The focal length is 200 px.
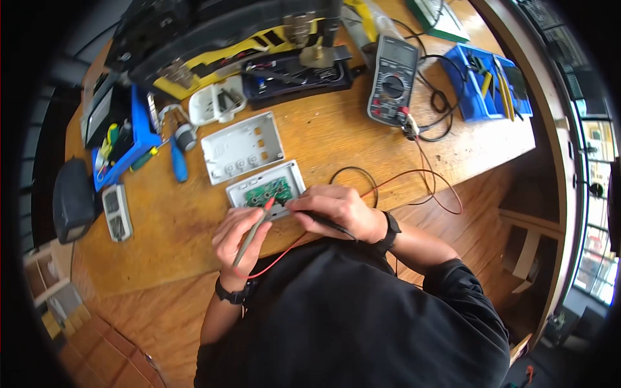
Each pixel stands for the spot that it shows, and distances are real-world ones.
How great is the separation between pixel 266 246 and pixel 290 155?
177 mm

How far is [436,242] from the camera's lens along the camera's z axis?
348 mm

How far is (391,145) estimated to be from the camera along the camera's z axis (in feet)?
1.185

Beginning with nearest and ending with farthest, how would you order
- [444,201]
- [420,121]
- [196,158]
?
[196,158], [420,121], [444,201]

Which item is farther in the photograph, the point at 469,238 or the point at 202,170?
the point at 469,238

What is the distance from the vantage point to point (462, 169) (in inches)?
15.46

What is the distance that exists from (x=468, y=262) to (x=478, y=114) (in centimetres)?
170.9

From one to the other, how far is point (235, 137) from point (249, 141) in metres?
0.031

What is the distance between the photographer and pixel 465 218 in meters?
1.349

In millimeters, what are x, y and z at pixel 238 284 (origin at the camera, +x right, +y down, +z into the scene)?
(-157, 145, 325)

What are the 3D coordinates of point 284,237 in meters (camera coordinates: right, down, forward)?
(-0.073, 0.058, 0.368)

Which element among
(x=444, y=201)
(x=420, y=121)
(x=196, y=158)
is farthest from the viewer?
(x=444, y=201)

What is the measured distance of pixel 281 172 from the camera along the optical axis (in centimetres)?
33.1

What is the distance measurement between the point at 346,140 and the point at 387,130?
8.5cm

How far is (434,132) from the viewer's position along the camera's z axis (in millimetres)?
357

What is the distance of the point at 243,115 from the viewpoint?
13.02 inches

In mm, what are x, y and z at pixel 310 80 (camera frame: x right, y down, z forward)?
(-21, -218, 290)

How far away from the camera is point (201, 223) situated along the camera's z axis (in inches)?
13.81

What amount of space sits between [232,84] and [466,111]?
52.6cm

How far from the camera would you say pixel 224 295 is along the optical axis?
31.5 cm

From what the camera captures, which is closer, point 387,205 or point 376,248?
point 376,248

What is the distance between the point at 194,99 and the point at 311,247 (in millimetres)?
377

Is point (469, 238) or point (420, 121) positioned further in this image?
point (469, 238)
